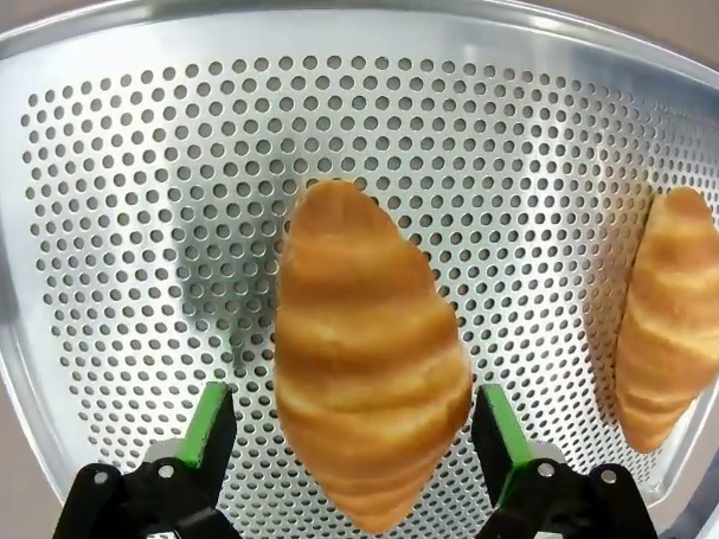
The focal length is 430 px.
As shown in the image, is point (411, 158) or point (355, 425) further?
point (411, 158)

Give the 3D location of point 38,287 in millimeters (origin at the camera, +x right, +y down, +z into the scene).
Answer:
(-126, 7, 135)

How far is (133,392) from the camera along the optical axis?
155 mm

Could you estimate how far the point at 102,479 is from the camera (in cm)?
7.9

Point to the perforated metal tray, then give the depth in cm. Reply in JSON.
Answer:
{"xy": [129, 217], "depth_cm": 13.6}

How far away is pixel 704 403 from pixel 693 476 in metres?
0.12

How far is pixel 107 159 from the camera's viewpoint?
129 millimetres

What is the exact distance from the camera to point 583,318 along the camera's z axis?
181 mm

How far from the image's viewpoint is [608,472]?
82mm

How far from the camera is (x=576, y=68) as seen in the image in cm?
14.5

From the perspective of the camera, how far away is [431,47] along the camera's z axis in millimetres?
135

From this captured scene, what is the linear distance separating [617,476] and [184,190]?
154mm

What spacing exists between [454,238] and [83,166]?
14.0 cm

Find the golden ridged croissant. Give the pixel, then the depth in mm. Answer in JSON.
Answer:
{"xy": [365, 384], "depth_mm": 121}

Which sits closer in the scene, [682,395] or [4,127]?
[4,127]

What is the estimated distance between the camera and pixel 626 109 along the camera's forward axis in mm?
155

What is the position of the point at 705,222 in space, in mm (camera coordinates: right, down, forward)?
(153, -21, 144)

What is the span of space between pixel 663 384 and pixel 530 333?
0.239 feet
